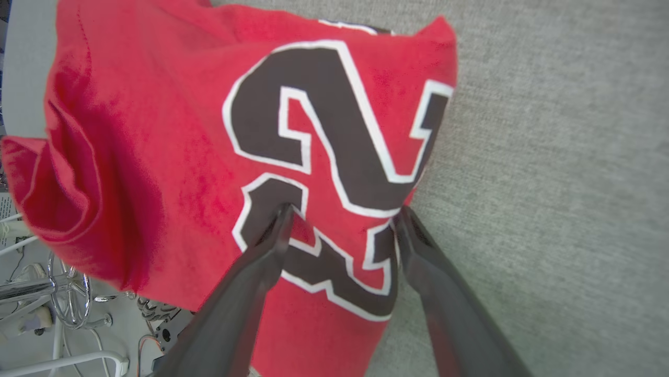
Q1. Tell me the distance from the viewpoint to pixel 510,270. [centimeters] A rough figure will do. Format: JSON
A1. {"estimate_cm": 9}

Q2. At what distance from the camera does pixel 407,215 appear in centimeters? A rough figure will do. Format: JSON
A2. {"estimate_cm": 9}

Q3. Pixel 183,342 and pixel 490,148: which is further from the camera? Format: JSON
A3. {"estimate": "pixel 490,148"}

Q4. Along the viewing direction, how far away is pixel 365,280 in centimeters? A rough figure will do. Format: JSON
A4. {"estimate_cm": 10}

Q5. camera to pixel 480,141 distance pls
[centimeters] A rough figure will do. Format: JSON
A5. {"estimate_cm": 9}

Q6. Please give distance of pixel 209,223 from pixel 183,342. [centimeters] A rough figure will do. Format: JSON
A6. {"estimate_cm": 8}

